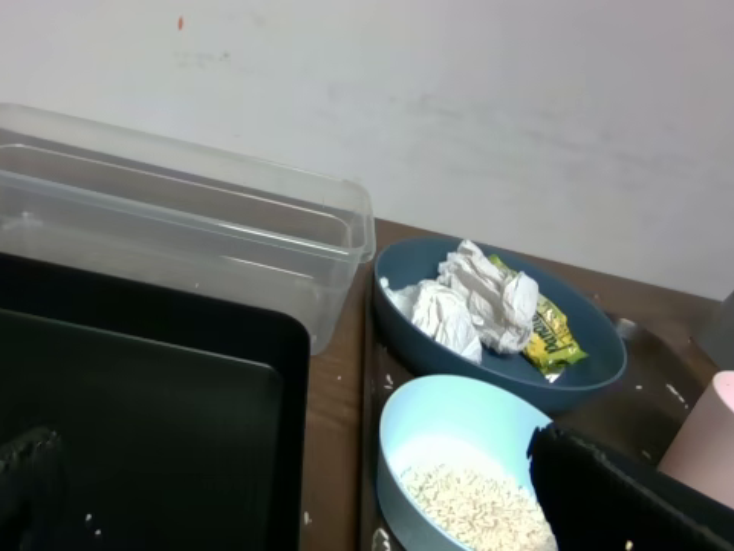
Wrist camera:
**Is the straight-line separation between the dark blue plate at 409,259 and the gripper's fingertips more than 300 mm?**
yes

**Is the pink cup at 722,458 farther left than the robot hand?**
no

**To get to the dark blue plate at 409,259, what vertical direction in the photo does the pink cup at 722,458 need to move in?**
up

**Which way, closer to the camera or farther from it, must the pink cup at 722,458 be carried to arrive at the dark blue plate at 409,259?**
farther

